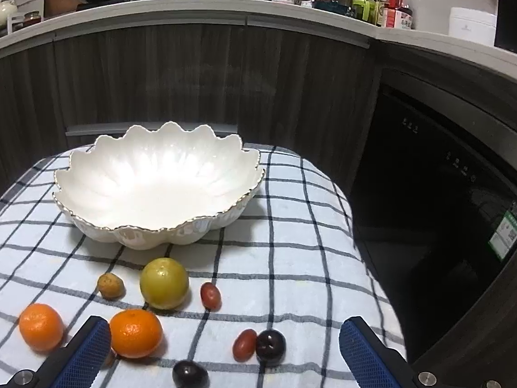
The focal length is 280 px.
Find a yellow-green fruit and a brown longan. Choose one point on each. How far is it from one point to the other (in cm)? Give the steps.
Yellow-green fruit: pixel (163, 282), depth ~ 24.2 cm
Brown longan: pixel (112, 285), depth ~ 25.5 cm
Offset in the image plane ~ 5.6 cm
Depth offset = 25.5 - 24.2 = 1.3 cm
Straight-line distance = sqrt(offset in the image plane**2 + depth offset**2) = sqrt(5.6**2 + 1.3**2) = 5.7 cm
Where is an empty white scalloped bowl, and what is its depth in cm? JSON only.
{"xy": [153, 184], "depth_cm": 42.8}
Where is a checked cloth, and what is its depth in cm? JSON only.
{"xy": [288, 266], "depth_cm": 30.9}
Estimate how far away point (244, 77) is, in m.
0.698
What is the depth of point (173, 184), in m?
0.431
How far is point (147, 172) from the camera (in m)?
0.448
